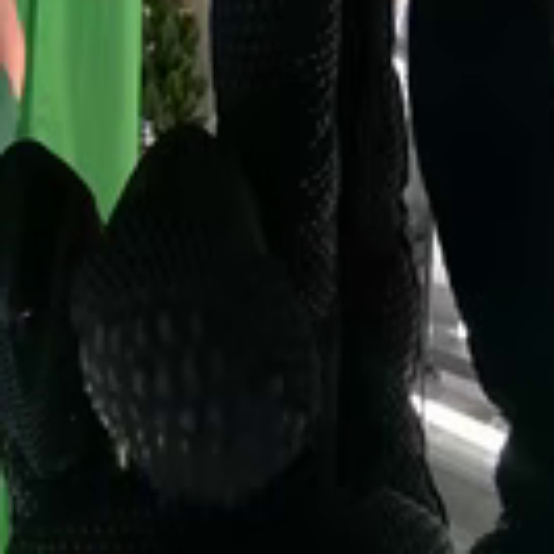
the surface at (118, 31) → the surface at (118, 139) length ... 0.17 metres.
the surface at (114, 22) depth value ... 1.25 metres.
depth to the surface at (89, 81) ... 1.22 metres.
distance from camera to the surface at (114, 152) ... 1.28 metres.
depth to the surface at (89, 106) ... 1.23 metres.
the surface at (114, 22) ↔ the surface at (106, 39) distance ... 0.04 metres.
